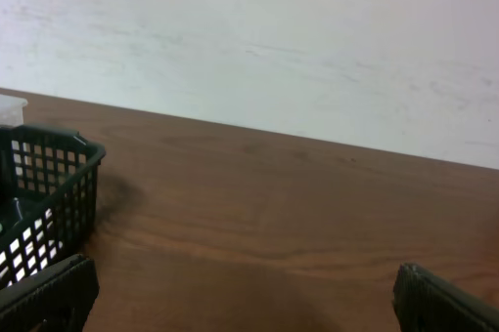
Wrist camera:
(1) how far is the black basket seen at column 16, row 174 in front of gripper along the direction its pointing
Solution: About 9.1 inches along the axis.
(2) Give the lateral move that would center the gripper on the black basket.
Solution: Maybe 9.6 inches to the left.
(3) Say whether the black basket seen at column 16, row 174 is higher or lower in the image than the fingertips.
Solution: In the image, the black basket seen at column 16, row 174 appears higher than the fingertips.
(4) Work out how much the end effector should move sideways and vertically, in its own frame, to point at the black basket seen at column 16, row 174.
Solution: Go 9.6 inches to the left and 2.9 inches down.
